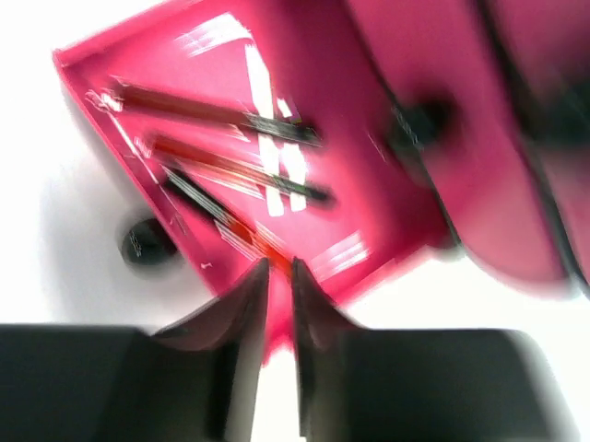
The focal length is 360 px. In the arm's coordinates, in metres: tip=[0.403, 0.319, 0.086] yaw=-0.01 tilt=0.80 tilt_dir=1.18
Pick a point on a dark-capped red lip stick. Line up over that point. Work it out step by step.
Dark-capped red lip stick: at (138, 97)
Where the gripper would land: (246, 239)
Gap right in the picture ≈ -0.053 m
Gap up in the picture ≈ 0.074 m
Picture right, in the arm's axes = (cos(yaw), sin(yaw)) = (cos(-0.01), sin(-0.01)) = (1.000, -0.010)
Picture up, in the arm's axes = (-sin(yaw), cos(yaw)) = (0.010, 1.000)
Move = gap right × picture right + gap up × picture up = -0.053 × (1.000, -0.010) + 0.074 × (0.010, 1.000) = (-0.052, 0.075) m
New position = tip + move = (0.403, 0.319) + (-0.052, 0.075) = (0.351, 0.394) m
Length of the move = √((-0.052)² + 0.075²) = 0.091 m
Lined up before moving (within 0.02 m)? 0.091 ≥ 0.02, so no
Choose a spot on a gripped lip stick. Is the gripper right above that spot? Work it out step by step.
Gripped lip stick: at (179, 183)
Where the gripper would land: (246, 239)
Gap right in the picture ≈ -0.035 m
Gap up in the picture ≈ 0.032 m
Picture right, in the arm's axes = (cos(yaw), sin(yaw)) = (cos(-0.01), sin(-0.01)) = (1.000, -0.010)
Picture up, in the arm's axes = (-sin(yaw), cos(yaw)) = (0.010, 1.000)
Move = gap right × picture right + gap up × picture up = -0.035 × (1.000, -0.010) + 0.032 × (0.010, 1.000) = (-0.035, 0.032) m
New position = tip + move = (0.403, 0.319) + (-0.035, 0.032) = (0.368, 0.351) m
Length of the move = √((-0.035)² + 0.032²) = 0.047 m
Lined up (within 0.02 m)? 0.047 ≥ 0.02, so no
